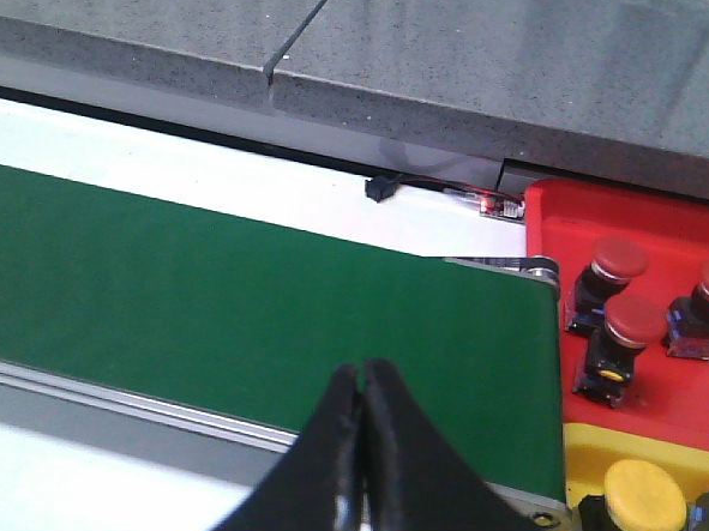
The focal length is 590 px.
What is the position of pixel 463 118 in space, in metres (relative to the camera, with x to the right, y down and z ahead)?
(0.094, -0.128, 0.504)

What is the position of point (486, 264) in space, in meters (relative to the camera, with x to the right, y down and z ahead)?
(0.093, -0.001, 0.410)

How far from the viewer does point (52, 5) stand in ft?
1.861

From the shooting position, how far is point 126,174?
0.549 meters

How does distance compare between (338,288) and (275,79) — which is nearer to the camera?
(338,288)

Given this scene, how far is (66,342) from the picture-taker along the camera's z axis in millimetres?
330

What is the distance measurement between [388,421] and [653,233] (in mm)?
525

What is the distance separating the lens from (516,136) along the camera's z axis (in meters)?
0.502

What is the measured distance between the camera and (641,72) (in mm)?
581

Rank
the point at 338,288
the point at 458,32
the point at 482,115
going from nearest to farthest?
the point at 338,288, the point at 482,115, the point at 458,32

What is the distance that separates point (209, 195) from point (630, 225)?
388 mm

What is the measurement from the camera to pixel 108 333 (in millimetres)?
337

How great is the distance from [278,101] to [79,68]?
19.9 centimetres

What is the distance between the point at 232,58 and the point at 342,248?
0.237m

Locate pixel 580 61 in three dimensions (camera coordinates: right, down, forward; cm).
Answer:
(22.8, -20.6, 58.7)

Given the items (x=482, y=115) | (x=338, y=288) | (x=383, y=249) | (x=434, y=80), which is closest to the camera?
(x=338, y=288)

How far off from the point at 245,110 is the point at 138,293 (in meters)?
0.273

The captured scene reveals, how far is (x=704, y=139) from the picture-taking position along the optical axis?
494 mm

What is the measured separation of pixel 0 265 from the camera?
1.200ft

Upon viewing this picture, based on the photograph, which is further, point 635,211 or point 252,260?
point 635,211

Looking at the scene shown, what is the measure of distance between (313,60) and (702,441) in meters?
0.425

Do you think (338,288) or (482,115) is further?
(482,115)

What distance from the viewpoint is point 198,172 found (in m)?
0.561
